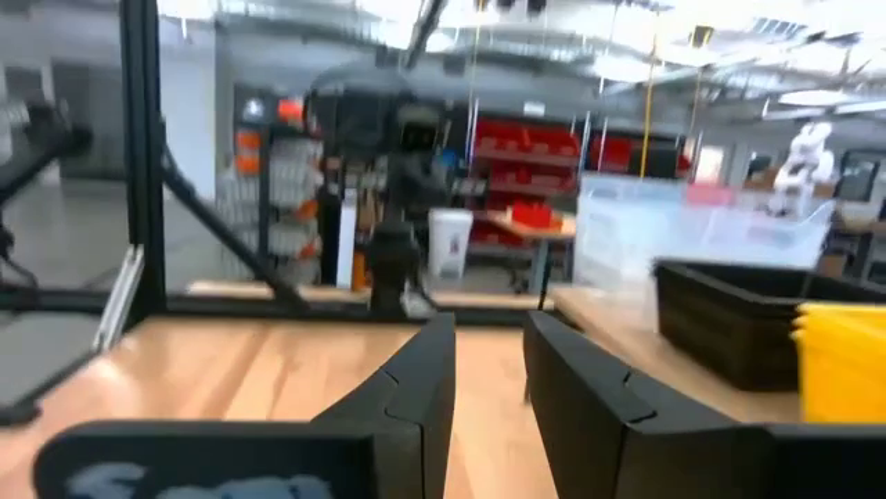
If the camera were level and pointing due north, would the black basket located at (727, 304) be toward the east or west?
East
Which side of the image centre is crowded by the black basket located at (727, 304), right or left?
Right
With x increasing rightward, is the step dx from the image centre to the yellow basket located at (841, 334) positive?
Yes
